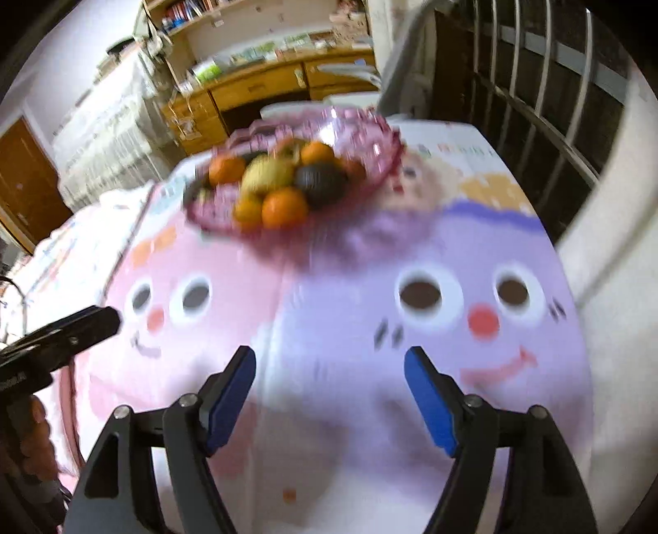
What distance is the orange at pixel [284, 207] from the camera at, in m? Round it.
0.22 m or so.
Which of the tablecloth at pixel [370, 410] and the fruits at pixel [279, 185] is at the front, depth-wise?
That would be the tablecloth.
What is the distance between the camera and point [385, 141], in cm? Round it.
Maybe 26 cm.
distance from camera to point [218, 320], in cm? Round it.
Close to 24 cm.
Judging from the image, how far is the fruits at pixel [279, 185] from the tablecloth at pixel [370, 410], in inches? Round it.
Approximately 9 in.
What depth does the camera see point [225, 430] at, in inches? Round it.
3 in from the camera.
